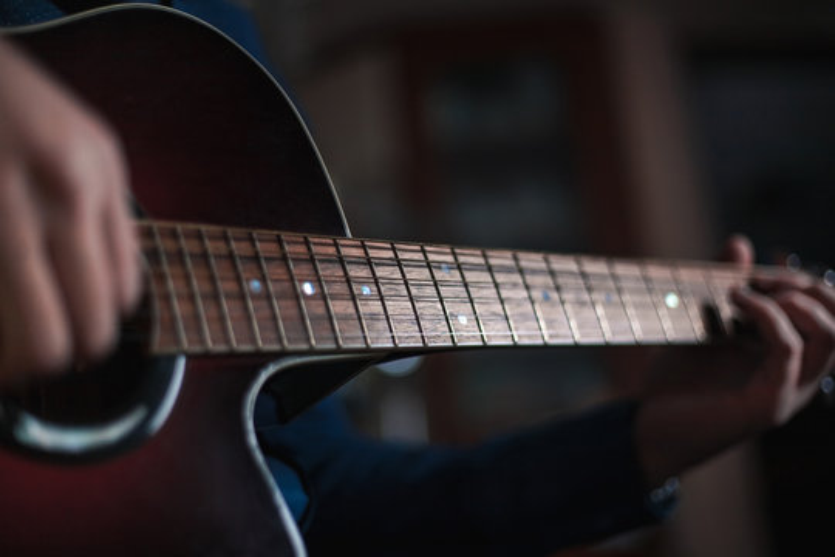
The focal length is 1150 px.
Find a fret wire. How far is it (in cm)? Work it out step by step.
Position in the image: (170, 290)
Edges: (153, 225), (184, 348)
Span in the image = sqrt((184 - 153)^2 + (348 - 225)^2) = 127 px
Real span: about 5.5 cm
Depth = focal length * real span / span in the image = 1150 * 5.5 / 127 = 49.8 cm
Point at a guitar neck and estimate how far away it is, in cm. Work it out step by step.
Position in the image: (412, 296)
Edges: (152, 287), (732, 310)
Span in the image = sqrt((732 - 152)^2 + (310 - 287)^2) = 580 px
Real span: about 30.1 cm
Depth = focal length * real span / span in the image = 1150 * 30.1 / 580 = 59.7 cm
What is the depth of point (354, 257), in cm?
58.7
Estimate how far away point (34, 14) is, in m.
0.628
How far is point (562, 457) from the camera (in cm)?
85.9
